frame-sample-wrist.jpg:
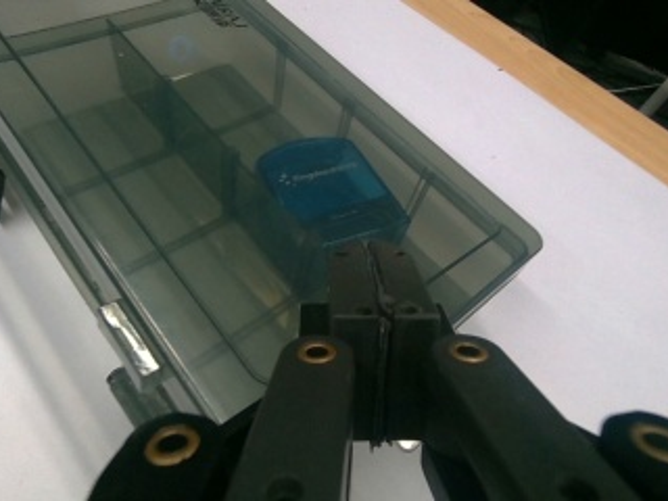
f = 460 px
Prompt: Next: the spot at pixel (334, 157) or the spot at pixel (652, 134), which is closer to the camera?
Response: The spot at pixel (334, 157)

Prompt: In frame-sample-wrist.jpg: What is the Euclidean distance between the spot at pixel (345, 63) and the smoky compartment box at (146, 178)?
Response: About 14.8 cm

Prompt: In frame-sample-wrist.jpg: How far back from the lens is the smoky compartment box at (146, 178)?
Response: About 20.4 cm

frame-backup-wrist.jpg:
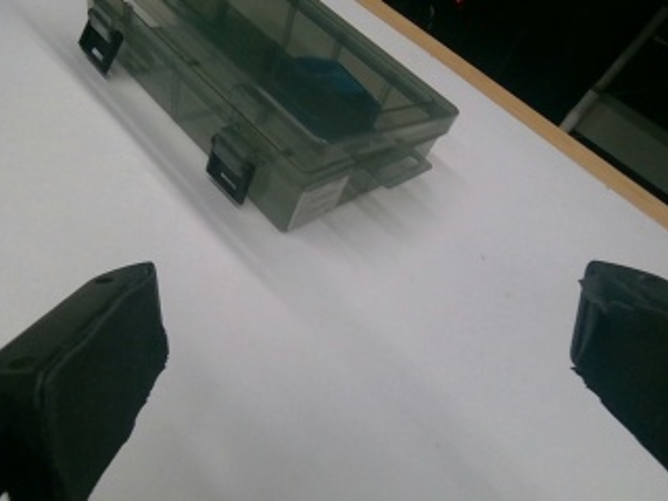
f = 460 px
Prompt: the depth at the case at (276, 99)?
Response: About 19.7 cm

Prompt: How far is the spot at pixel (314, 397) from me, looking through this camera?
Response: About 17.9 cm

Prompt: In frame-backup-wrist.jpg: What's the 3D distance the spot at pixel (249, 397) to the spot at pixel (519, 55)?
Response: About 163.4 cm

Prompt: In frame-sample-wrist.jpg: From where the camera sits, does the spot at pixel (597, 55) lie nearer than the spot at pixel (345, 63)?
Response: No

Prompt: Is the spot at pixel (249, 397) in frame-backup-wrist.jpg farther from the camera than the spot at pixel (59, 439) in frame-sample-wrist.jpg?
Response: Yes

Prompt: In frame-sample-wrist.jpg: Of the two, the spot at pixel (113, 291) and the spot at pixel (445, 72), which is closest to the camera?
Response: The spot at pixel (113, 291)

